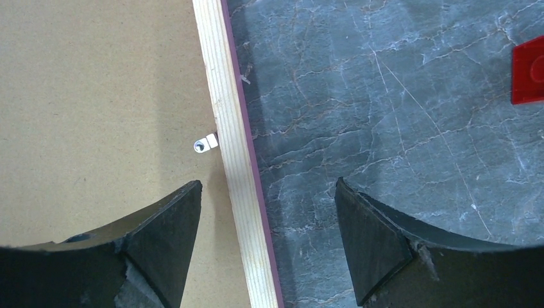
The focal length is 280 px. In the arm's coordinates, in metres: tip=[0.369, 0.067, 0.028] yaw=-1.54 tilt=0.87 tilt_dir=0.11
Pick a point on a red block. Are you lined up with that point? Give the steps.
Red block: pixel (527, 72)
Spot straight below the gripper: (270, 181)
Gap right in the image: about 0.136 m
Gap up in the image: about 0.061 m
Image right, in the arm's axes = (cos(yaw), sin(yaw)) = (cos(-1.54), sin(-1.54)) = (0.031, -1.000)
Image up, in the arm's axes = (-sin(yaw), cos(yaw)) = (1.000, 0.031)
Move = gap right * image right + gap up * image up = 0.136 * (0.031, -1.000) + 0.061 * (1.000, 0.031) = (0.065, -0.134) m
Target = tip + move = (0.369, 0.067) + (0.065, -0.134) = (0.434, -0.067) m
Length of the move = sqrt(0.065^2 + (-0.134)^2) = 0.149 m
Lined up (within 0.02 m)? 0.149 >= 0.02, so no
